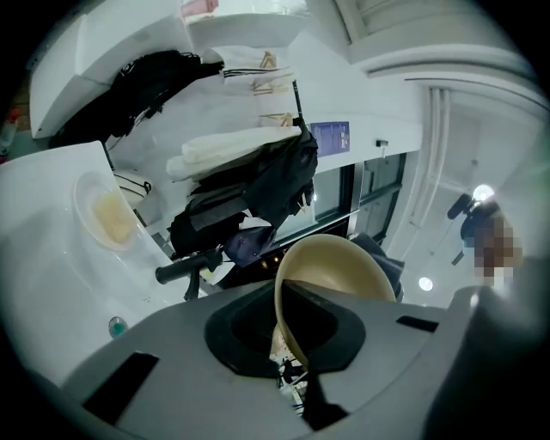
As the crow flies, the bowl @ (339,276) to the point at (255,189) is 51.4 centimetres.
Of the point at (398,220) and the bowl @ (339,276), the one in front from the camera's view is the bowl @ (339,276).
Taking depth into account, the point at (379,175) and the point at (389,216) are 160.0 centimetres apart.
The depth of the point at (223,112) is 67.7 centimetres.
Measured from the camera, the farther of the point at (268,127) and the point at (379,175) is the point at (379,175).
